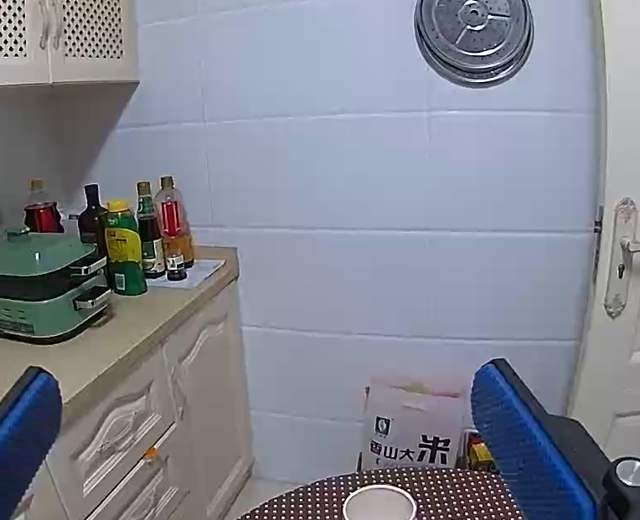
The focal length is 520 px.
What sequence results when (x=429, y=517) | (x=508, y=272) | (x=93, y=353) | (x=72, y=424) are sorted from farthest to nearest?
1. (x=508, y=272)
2. (x=93, y=353)
3. (x=72, y=424)
4. (x=429, y=517)

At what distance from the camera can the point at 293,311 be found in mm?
1429

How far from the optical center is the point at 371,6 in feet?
3.730

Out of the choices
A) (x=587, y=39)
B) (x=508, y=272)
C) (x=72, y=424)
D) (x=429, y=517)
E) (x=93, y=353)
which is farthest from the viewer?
(x=508, y=272)

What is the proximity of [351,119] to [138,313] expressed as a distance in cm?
68.4

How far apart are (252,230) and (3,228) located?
690 mm

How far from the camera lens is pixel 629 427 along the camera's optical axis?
1.090 m

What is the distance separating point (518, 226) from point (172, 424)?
3.110 ft

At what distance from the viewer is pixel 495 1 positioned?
106.3 centimetres

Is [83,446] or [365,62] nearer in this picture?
[83,446]

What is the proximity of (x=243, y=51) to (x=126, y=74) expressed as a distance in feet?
1.087

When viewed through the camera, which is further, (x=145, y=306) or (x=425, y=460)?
(x=425, y=460)

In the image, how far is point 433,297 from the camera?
4.357 feet

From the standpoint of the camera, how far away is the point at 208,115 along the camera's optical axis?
1309mm

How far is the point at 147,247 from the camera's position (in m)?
1.283

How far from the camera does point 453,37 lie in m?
1.114

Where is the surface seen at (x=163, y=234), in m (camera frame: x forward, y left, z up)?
(1.307, 0.407, 0.066)

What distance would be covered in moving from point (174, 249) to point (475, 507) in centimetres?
98.4

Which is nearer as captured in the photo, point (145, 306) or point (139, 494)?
point (139, 494)

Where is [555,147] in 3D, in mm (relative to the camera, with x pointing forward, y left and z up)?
(1146, -580, 261)

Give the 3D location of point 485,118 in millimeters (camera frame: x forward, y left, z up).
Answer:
(1165, -402, 331)

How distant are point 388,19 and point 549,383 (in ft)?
3.469

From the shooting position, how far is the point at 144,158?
4.544ft
